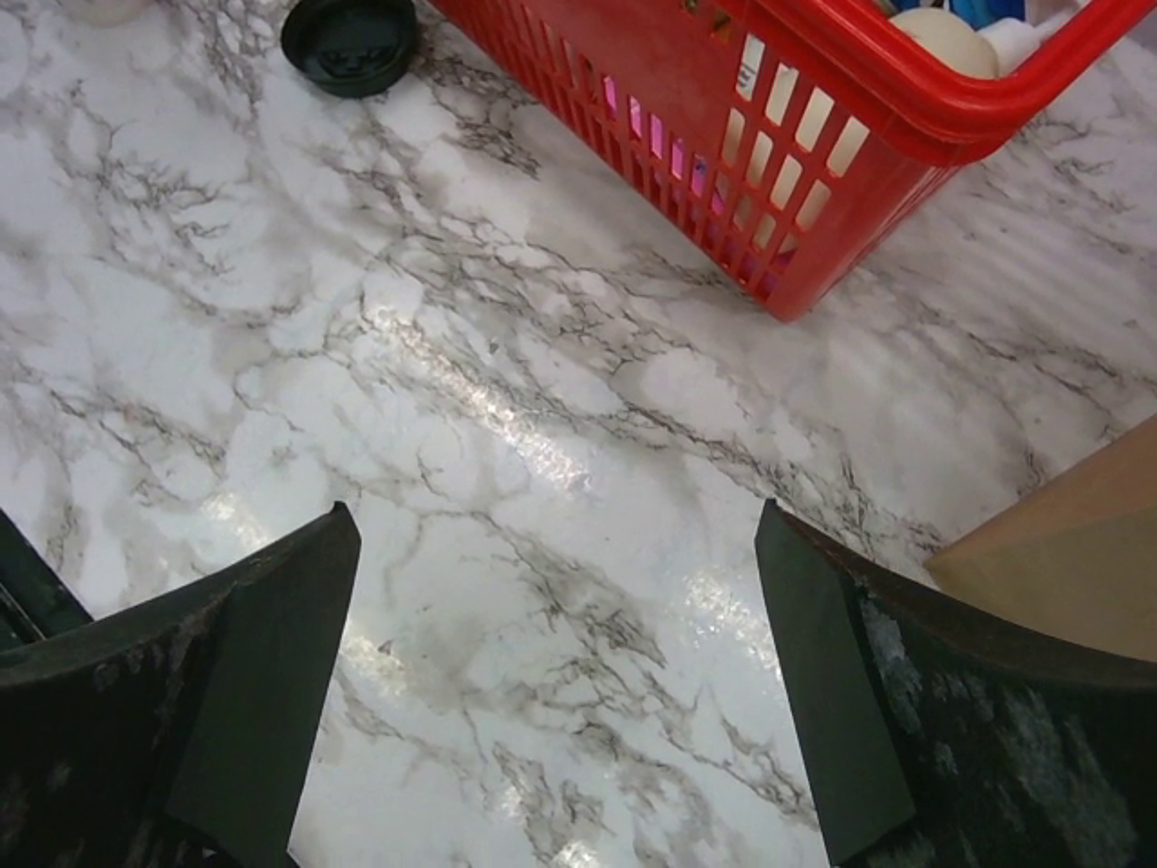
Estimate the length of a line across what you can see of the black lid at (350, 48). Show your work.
Actual size ~ 9.0 cm
Opposite edges: (282, 48), (414, 48)
Apparent size = 414 - 282 = 132 px
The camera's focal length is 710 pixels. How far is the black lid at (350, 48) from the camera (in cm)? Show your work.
Distance = focal length * actual size / apparent size = 710 * 9.0 / 132 = 48.4 cm
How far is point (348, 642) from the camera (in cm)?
39.5
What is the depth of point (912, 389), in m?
0.411
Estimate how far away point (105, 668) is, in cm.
7.4
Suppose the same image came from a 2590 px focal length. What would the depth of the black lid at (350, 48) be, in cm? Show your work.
Distance = focal length * actual size / apparent size = 2590 * 9.0 / 132 = 176.6 cm
